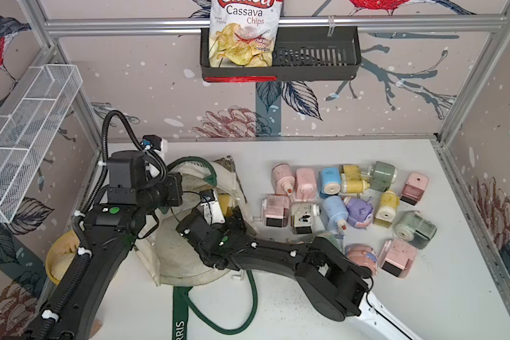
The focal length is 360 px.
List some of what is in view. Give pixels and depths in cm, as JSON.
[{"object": "cream pencil sharpener", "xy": [305, 216], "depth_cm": 97.7}, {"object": "pink square pencil sharpener", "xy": [414, 186], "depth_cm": 103.2}, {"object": "pink boxy pencil sharpener", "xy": [399, 257], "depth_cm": 89.8}]
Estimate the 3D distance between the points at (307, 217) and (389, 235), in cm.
23.6
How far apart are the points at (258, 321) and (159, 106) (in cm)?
72.7
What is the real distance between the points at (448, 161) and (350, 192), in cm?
41.3
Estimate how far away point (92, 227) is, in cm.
55.5
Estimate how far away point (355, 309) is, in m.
0.632
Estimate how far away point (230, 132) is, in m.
1.263
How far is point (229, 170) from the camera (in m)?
0.967
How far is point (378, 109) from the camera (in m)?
1.208
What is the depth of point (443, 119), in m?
1.226
